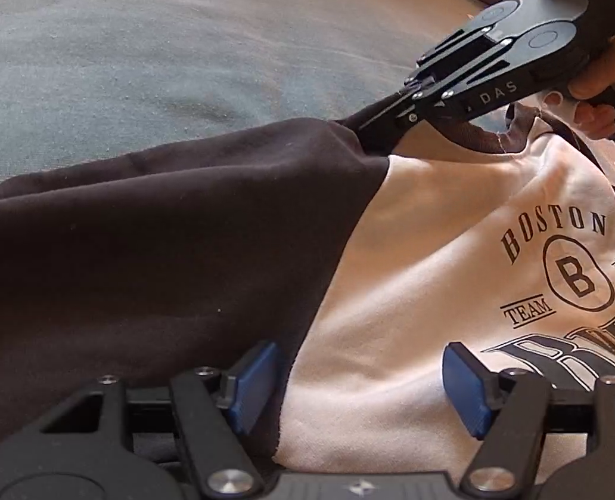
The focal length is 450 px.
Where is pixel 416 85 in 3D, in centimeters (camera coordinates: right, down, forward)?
(6.7, -10.4, 26.1)

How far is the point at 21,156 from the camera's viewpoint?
0.176m

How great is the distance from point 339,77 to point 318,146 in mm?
135

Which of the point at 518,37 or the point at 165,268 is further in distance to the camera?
the point at 518,37

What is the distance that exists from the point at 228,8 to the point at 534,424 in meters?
0.371

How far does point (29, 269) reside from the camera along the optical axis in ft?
0.438

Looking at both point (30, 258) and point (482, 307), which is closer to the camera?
point (30, 258)

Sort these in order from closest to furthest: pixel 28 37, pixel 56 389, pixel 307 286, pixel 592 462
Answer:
pixel 592 462, pixel 56 389, pixel 307 286, pixel 28 37

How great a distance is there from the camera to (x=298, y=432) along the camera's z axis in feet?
0.446

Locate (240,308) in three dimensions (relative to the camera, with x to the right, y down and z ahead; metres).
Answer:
(-0.025, 0.022, 0.162)

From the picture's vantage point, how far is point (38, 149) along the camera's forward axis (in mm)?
182

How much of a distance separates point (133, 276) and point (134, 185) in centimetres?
3.5

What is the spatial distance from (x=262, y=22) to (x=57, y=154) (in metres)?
0.221

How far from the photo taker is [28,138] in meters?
0.183

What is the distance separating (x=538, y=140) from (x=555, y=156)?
2.8 centimetres

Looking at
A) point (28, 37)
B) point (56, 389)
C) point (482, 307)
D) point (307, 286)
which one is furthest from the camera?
point (28, 37)

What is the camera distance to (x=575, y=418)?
81mm

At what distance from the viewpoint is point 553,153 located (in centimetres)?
30.9

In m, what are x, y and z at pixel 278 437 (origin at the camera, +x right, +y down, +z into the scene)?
(-0.010, 0.060, 0.134)

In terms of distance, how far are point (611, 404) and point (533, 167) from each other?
0.258 meters

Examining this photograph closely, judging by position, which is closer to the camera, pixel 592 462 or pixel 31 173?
pixel 592 462

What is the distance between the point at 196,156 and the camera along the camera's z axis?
19.7cm

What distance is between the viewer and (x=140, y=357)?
13.9cm
